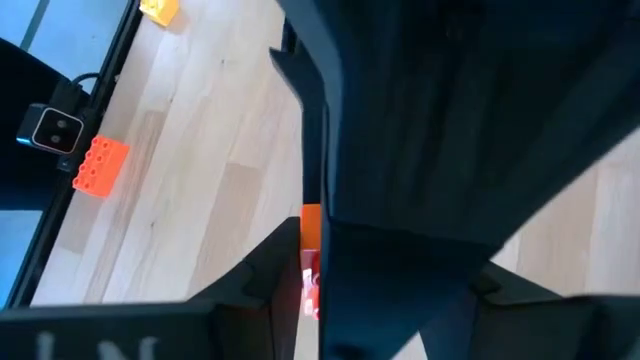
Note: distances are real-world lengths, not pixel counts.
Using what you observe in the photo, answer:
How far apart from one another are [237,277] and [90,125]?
0.43 metres

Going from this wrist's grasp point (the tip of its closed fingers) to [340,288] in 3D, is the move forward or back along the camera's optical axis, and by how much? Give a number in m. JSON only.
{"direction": "back", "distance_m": 0.047}

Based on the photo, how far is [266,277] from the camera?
0.217 feet

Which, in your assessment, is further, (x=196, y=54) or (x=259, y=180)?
(x=196, y=54)

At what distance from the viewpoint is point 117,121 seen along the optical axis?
39.3cm

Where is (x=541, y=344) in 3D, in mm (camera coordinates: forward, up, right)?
(44, -23, 30)

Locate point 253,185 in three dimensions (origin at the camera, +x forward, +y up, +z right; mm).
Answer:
(332, -8, -67)

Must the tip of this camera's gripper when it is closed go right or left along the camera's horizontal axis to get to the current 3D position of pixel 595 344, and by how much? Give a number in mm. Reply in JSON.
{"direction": "right", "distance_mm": 21}

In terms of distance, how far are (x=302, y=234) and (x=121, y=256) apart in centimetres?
33.6

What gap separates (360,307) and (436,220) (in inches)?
0.97

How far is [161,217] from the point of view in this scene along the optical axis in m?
0.35

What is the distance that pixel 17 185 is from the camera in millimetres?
376

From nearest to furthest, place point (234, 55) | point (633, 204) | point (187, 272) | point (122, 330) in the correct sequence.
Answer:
point (122, 330) → point (633, 204) → point (187, 272) → point (234, 55)

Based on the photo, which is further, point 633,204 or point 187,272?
point 187,272

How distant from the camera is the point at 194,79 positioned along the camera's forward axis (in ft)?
1.25

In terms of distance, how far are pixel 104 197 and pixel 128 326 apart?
0.41m

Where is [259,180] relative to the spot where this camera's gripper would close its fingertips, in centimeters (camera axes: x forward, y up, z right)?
(22.2, 1.6, -7.2)

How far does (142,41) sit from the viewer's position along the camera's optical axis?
414mm

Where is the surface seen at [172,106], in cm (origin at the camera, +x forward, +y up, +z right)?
(37.8, 8.3, -17.2)

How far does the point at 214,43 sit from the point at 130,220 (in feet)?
0.74

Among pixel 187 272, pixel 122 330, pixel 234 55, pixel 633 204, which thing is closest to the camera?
pixel 122 330

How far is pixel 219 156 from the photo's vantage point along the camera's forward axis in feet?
1.14

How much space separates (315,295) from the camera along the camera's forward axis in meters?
0.10

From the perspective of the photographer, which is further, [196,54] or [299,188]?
[196,54]

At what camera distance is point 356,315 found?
2.64 inches

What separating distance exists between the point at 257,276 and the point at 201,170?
30.7cm

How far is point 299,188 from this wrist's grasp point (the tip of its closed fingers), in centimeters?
21.3
